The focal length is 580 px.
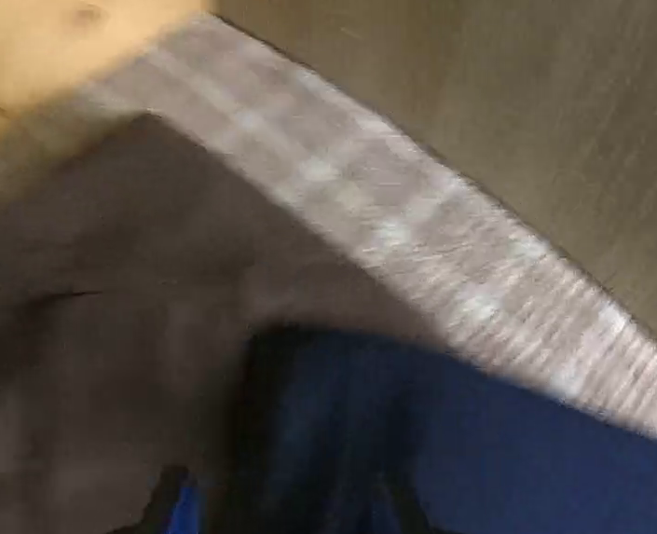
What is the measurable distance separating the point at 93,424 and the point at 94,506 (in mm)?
30

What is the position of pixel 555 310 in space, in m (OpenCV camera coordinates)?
(0.101, 0.017, 0.241)

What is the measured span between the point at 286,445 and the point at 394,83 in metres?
0.168

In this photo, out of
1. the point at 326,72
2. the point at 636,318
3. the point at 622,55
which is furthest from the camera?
the point at 326,72

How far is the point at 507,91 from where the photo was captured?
21.3 cm

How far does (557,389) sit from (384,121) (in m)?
0.163

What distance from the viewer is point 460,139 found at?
9.71 inches

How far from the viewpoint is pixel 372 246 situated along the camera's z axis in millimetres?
272

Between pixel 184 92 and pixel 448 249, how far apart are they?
0.189 meters

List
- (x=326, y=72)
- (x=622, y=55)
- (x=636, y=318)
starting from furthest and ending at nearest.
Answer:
1. (x=326, y=72)
2. (x=636, y=318)
3. (x=622, y=55)

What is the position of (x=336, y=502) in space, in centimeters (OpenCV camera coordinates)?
(0.3, 7.4, 17.0)

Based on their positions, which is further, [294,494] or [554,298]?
[554,298]

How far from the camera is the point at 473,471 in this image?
177 millimetres

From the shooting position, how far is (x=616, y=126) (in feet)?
0.606

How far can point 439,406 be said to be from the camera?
187mm

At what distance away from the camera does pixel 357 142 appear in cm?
30.1

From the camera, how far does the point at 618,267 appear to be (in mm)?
216

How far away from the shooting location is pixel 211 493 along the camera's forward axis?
0.576 feet

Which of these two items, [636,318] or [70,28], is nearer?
[636,318]

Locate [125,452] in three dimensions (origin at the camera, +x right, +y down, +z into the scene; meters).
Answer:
(-0.070, 0.064, 0.184)

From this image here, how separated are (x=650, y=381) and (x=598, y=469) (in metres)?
0.057

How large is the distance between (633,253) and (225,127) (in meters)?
0.226

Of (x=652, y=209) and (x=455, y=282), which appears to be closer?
(x=652, y=209)
